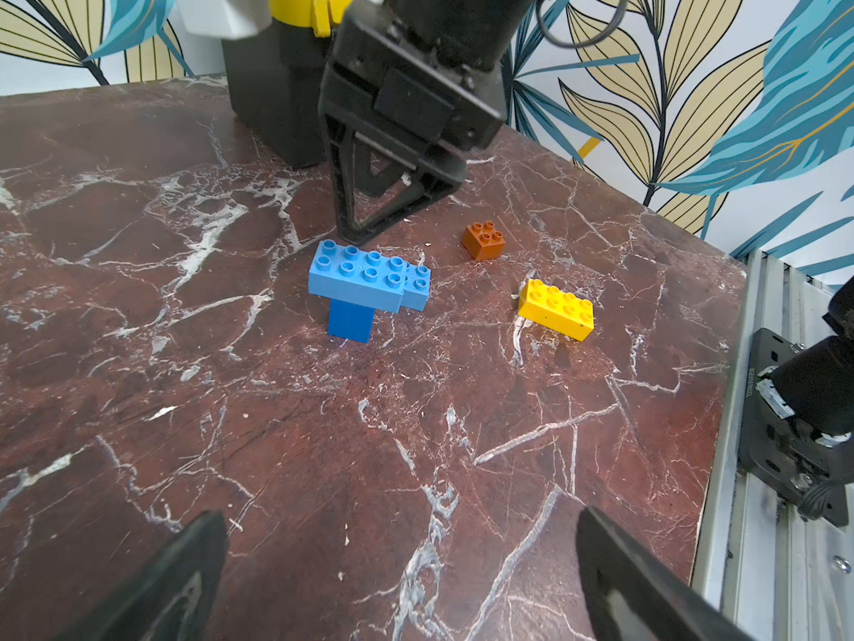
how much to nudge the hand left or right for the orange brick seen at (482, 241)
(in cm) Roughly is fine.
9 to the right
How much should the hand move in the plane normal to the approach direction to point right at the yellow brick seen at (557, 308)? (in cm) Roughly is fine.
15 to the right and 5 down
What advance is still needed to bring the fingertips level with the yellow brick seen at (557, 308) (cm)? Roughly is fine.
23
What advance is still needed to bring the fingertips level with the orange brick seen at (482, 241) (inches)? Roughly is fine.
12
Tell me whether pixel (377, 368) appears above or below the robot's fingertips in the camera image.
above
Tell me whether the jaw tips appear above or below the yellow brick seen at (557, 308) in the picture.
below
